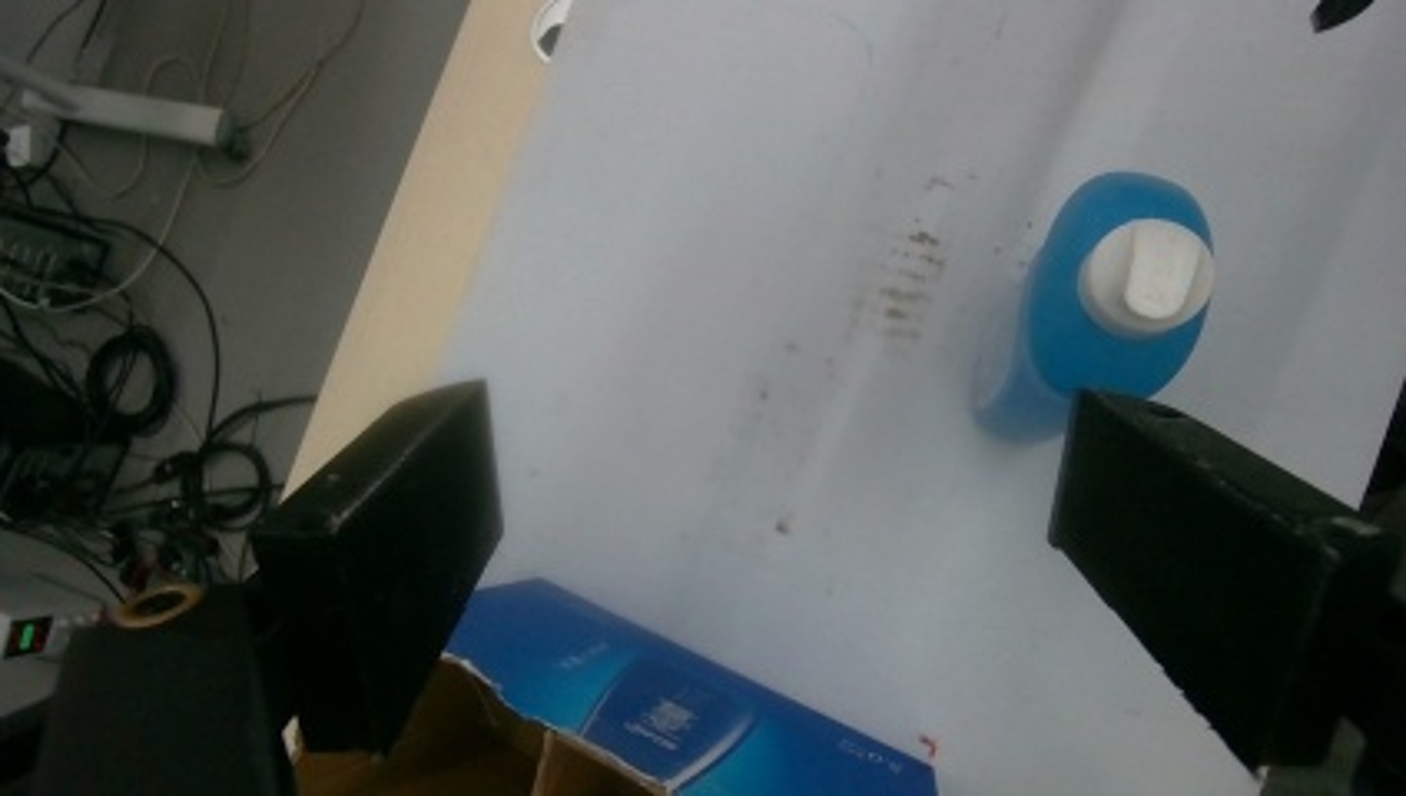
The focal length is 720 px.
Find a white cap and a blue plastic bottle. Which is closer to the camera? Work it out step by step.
White cap: pixel (1149, 266), depth: about 20.0 cm
Blue plastic bottle: pixel (1105, 330), depth: about 22.1 cm
Compare the depths: 20.0 < 22.1
Closer: white cap
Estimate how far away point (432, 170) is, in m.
0.512
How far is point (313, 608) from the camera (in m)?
0.067
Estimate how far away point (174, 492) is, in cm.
135.1
